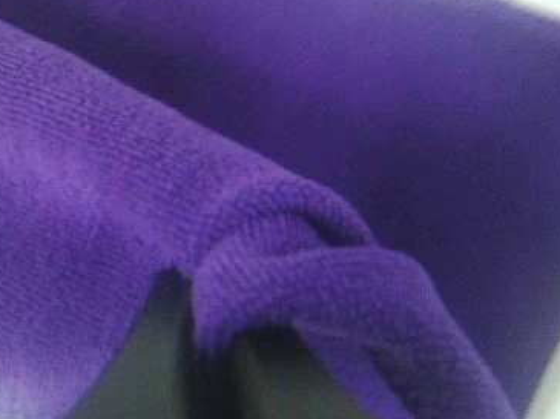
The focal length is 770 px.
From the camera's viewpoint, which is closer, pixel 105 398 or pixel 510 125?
pixel 105 398

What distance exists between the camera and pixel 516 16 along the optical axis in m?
0.22

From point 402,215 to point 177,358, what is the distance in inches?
5.22

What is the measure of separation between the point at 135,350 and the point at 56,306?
0.07 metres

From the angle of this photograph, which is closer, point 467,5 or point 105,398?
point 105,398

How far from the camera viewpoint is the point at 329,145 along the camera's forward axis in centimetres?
21.8

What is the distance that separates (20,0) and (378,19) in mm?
110

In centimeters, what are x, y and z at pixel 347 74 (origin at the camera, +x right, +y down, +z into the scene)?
(1.9, -3.9, 22.0)

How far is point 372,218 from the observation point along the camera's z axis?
21.5 centimetres

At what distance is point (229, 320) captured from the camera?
99 mm

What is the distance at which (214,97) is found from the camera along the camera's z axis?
0.22 meters

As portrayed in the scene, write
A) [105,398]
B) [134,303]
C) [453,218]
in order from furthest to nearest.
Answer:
[453,218] → [134,303] → [105,398]

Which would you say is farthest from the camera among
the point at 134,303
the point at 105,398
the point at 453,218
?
the point at 453,218

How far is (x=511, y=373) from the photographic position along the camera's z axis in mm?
212

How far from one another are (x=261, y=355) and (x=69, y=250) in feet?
0.26

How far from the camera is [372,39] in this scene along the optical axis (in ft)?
0.72

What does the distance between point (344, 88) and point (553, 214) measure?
2.50 inches

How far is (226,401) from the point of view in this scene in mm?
93

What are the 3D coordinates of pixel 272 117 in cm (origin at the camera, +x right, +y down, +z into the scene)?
(-0.2, -2.6, 22.0)

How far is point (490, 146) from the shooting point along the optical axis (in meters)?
0.21

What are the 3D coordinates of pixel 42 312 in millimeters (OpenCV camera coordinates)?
(-50, 21, 159)
